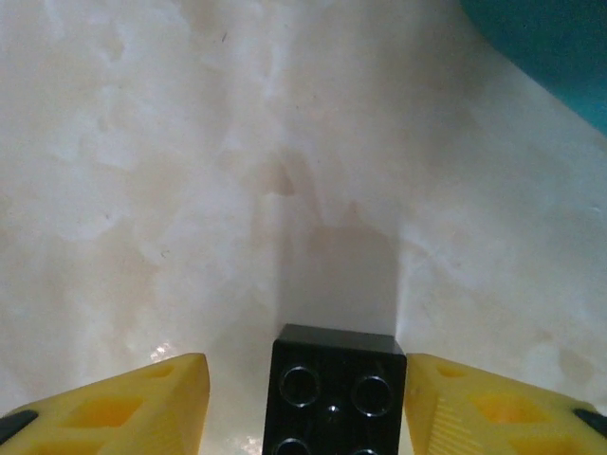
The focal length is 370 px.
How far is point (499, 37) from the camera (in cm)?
9.3
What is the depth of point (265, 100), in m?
0.110
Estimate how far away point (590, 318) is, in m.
0.100
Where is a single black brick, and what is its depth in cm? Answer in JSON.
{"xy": [334, 393], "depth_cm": 8.3}
